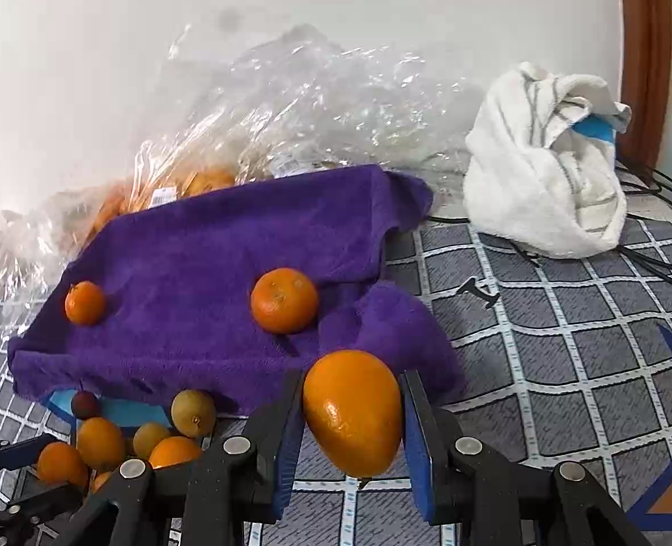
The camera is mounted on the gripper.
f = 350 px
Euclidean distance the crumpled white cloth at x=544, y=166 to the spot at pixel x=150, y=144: 46.3cm
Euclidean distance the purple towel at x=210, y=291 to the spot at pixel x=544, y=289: 24.5cm
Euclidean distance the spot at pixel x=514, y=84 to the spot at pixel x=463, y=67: 15.0cm
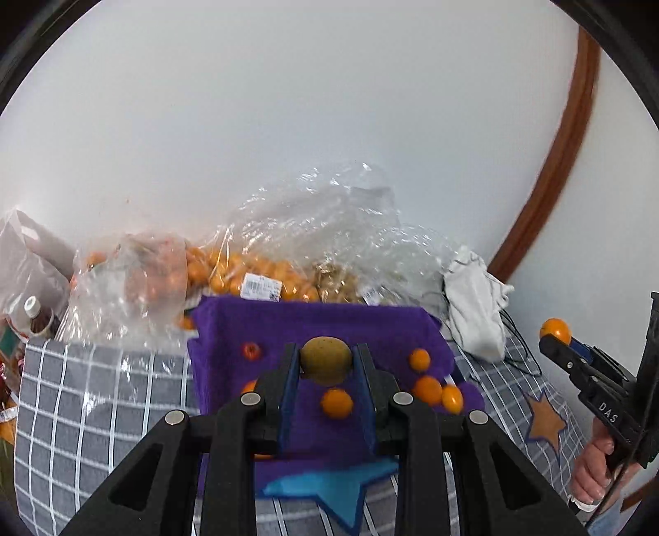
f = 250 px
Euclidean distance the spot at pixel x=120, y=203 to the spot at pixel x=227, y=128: 22.0cm
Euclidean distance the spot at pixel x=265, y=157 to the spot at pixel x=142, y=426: 38.0cm
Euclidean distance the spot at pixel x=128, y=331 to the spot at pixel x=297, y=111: 36.4cm
